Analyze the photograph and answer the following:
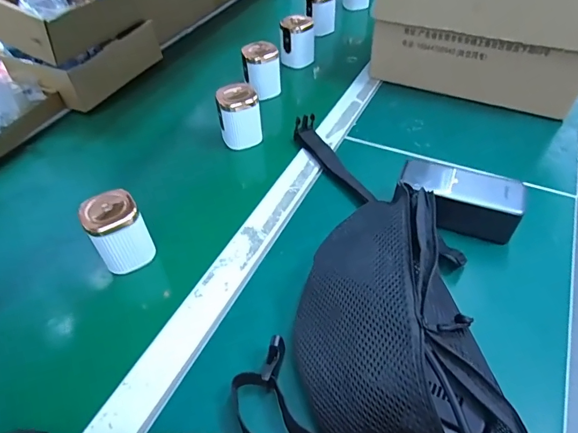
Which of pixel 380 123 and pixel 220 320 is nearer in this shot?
pixel 220 320

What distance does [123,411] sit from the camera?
33.8 cm

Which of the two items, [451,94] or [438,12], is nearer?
[438,12]

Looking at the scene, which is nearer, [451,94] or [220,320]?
[220,320]

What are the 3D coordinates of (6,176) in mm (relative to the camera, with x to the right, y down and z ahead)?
(-418, -59, 597)

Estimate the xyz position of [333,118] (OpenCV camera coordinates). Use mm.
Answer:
(67, -147, 617)

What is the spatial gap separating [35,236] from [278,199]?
1.312 ft

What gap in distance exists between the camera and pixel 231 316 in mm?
398

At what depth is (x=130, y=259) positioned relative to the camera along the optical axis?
436mm

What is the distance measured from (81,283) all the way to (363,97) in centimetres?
54.7

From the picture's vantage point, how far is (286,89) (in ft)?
2.604

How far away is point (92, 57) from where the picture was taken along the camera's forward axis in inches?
26.18

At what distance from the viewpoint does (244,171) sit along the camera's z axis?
25.90 inches

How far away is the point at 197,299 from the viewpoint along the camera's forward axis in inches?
16.25

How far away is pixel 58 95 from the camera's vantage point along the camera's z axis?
0.661m

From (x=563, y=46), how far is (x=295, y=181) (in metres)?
0.382

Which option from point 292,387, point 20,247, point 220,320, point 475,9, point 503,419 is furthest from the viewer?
point 20,247

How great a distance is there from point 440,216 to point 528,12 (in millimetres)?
302

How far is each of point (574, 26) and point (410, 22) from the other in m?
0.202

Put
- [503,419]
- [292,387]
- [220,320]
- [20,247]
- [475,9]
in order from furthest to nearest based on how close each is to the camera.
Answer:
[20,247]
[475,9]
[220,320]
[292,387]
[503,419]

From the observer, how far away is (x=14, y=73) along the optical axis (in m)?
0.694

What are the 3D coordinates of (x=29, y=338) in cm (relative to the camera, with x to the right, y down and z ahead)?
(-38.5, 18.1, 59.8)

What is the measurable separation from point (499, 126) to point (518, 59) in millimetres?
94
